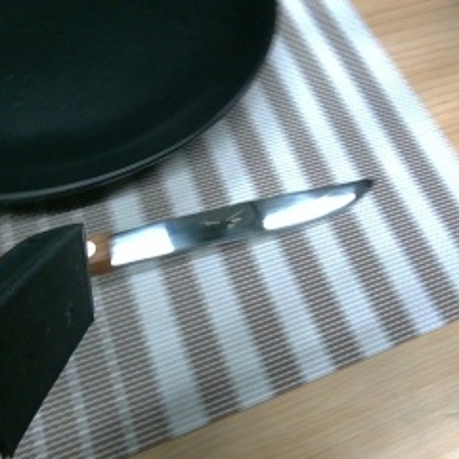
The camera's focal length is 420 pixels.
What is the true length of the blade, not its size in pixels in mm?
Around 99 millimeters
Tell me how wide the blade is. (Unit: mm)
Around 13 millimeters
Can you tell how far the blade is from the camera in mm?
Around 159 millimeters
